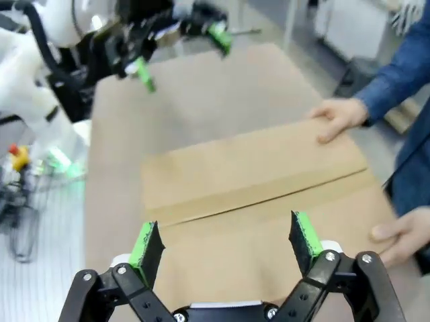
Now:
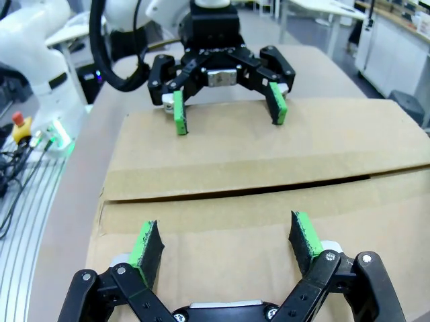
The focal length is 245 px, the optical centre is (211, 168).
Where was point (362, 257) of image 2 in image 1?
on the gripper
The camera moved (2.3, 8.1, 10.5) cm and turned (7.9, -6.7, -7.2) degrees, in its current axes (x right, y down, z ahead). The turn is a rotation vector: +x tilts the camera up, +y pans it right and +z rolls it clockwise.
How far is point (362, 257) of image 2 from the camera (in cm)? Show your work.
Match in image 1: it moves with the camera, so can't triangulate
Depth ≈ 8.6 cm
